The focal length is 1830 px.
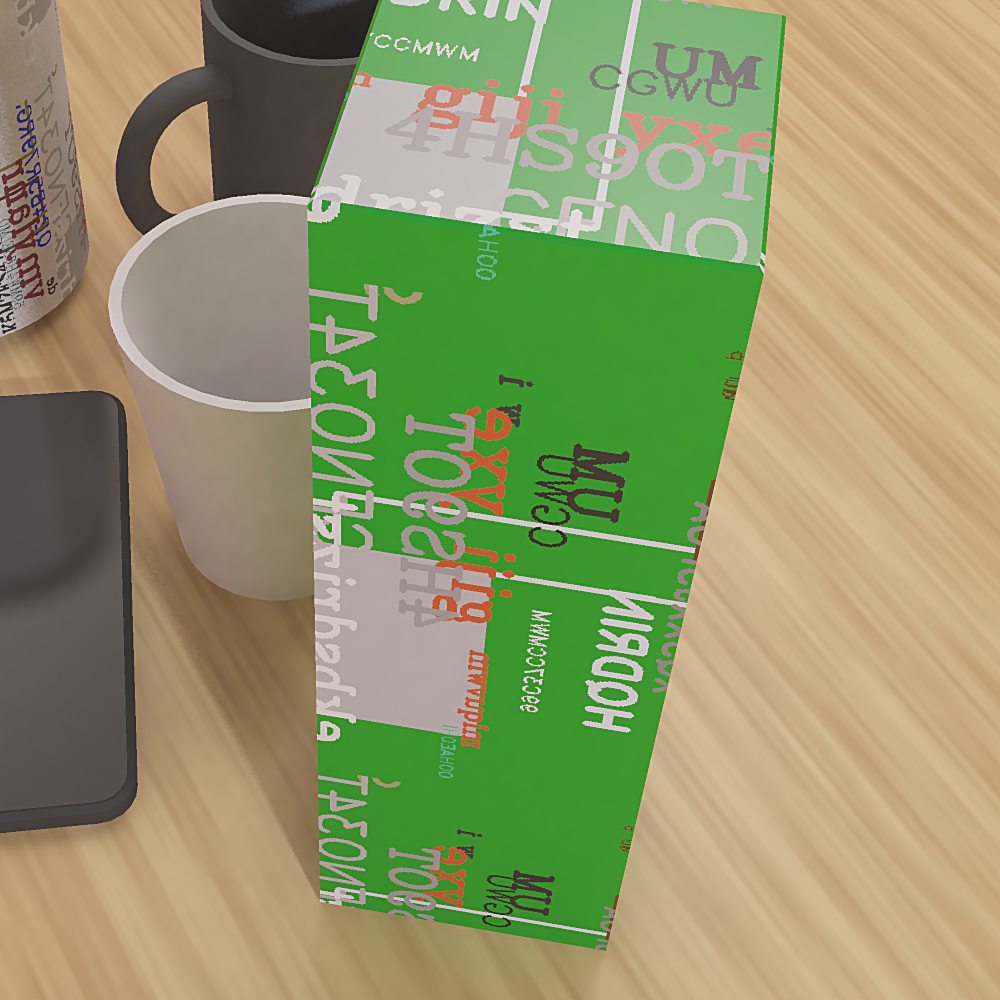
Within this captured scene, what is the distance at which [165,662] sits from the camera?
0.479 metres

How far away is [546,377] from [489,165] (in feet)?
0.115

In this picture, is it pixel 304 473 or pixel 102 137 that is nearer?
pixel 304 473

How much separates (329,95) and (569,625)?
0.755ft

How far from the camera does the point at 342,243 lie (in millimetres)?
279

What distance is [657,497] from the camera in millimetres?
311

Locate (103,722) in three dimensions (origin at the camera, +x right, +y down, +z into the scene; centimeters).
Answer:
(-9.9, 5.6, 45.6)

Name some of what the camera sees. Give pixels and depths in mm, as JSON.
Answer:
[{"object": "cup", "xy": [233, 343], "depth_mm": 496}]

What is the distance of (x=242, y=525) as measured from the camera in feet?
1.522

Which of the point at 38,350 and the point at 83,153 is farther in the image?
the point at 83,153

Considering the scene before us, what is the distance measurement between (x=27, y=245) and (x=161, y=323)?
0.264 feet

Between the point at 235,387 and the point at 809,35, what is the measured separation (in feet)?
0.974

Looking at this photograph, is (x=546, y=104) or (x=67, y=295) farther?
(x=67, y=295)

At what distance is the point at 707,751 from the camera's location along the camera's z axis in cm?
47.2

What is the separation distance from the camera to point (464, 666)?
1.167ft

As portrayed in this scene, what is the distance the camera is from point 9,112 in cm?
49.5

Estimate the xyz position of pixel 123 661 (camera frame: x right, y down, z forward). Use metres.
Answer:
(-0.097, 0.041, 0.468)

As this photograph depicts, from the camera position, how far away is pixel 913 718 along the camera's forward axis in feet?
1.584
